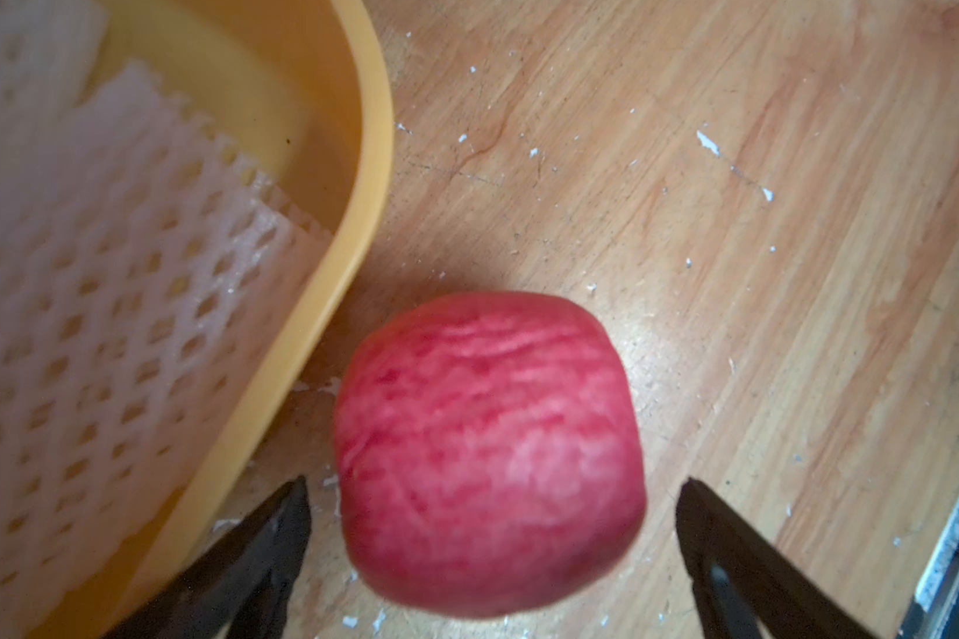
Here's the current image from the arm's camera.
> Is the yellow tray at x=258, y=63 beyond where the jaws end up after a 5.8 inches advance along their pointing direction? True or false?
false
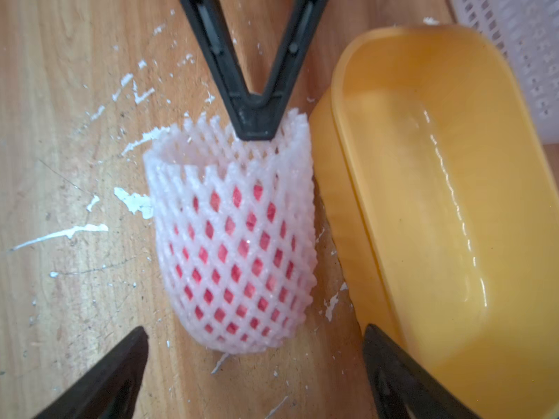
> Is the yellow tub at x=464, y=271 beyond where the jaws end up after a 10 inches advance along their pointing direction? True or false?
false
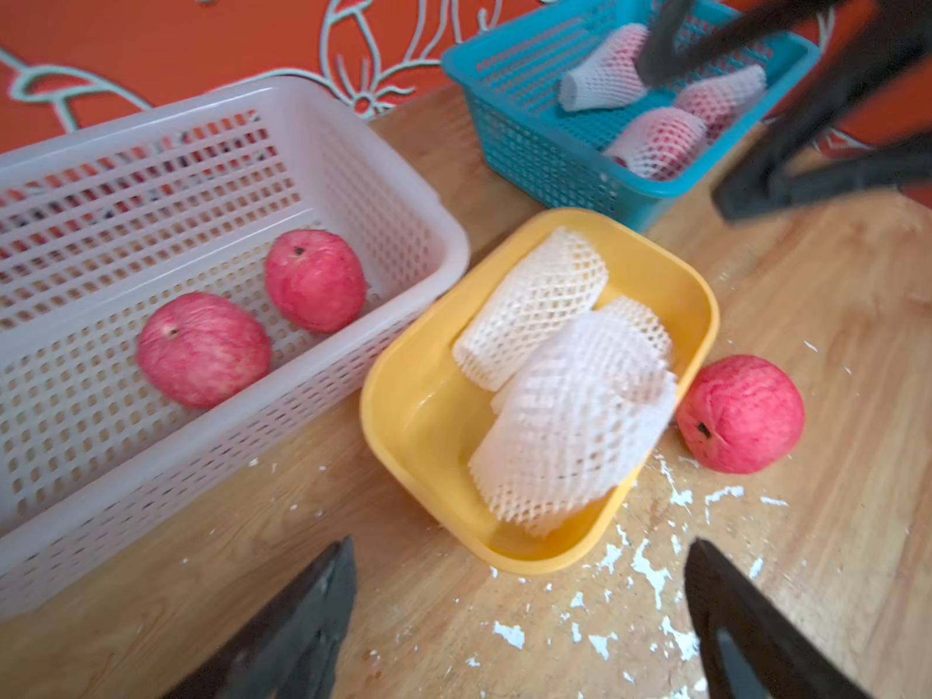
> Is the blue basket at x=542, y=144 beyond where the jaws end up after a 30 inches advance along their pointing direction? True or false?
false
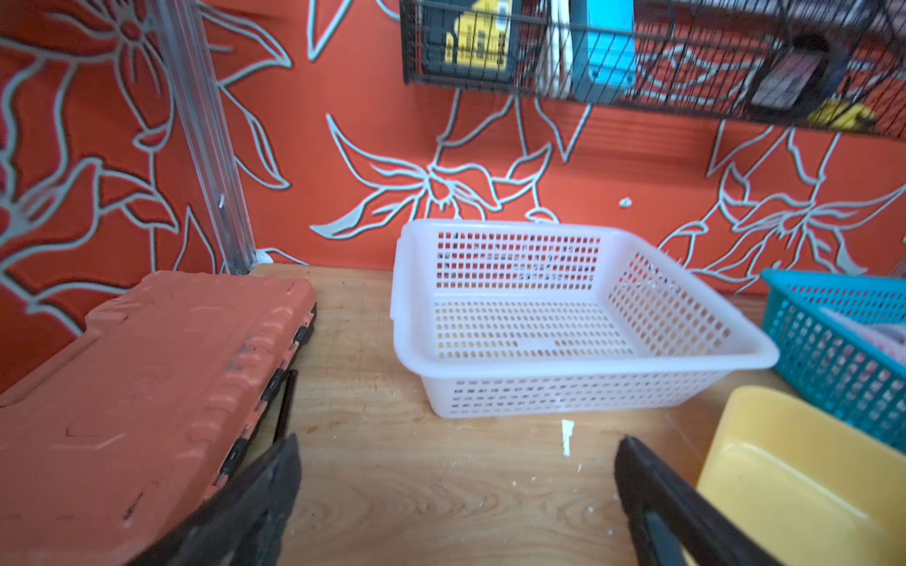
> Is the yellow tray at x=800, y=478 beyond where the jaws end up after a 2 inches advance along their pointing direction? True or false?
true
